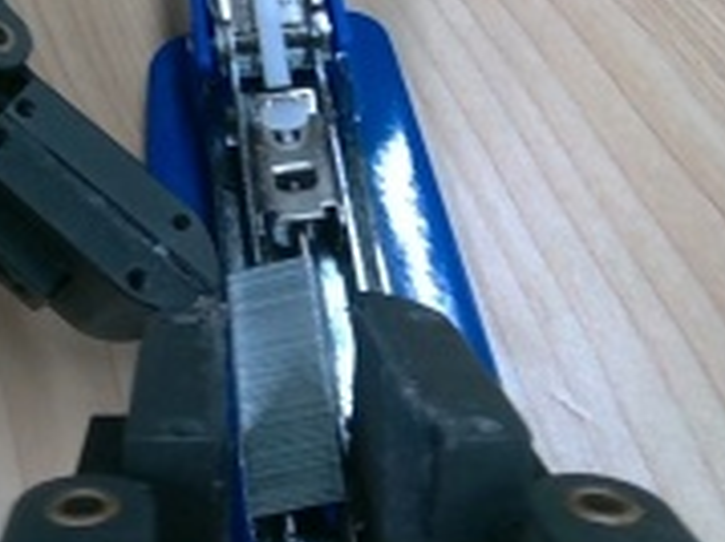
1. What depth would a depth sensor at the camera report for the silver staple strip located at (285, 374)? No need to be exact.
10 centimetres
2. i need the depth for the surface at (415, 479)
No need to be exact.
8 centimetres
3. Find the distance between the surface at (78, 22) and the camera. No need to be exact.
19 centimetres
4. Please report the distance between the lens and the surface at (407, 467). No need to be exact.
8 centimetres
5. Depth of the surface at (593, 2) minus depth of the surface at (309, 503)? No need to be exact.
10 centimetres
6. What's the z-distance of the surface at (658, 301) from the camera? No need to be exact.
16 centimetres
